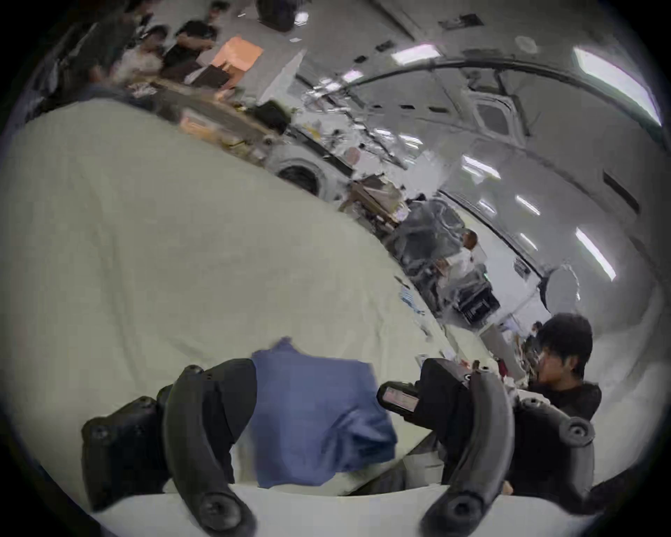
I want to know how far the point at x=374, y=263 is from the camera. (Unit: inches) roughly 35.3 in
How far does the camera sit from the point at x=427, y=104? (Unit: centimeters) roughly 534.4 cm
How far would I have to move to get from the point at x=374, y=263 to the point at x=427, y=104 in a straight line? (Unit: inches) roughly 330.7 in
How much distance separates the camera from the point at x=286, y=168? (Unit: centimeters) roughly 122.1 cm
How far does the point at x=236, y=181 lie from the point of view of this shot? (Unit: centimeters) roughly 55.0 cm
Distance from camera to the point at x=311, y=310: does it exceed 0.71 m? no
